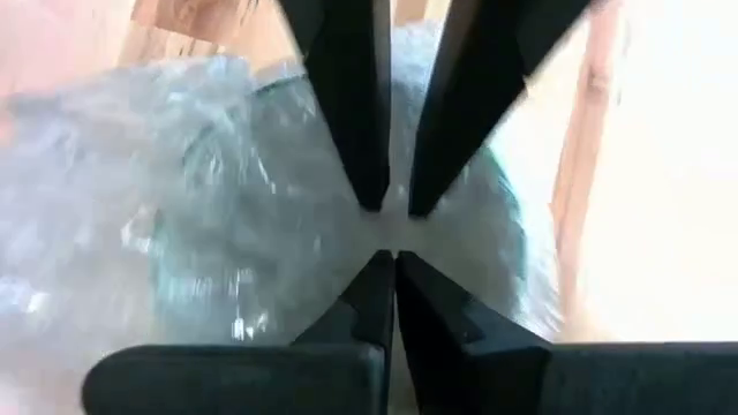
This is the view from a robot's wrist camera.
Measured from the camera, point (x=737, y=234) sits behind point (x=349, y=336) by 5.3 inches.
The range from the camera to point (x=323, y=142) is 4.7 inches.
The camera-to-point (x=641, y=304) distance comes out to 7.5 inches.
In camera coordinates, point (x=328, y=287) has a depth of 4.6 inches.
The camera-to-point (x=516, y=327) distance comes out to 2.5 inches.
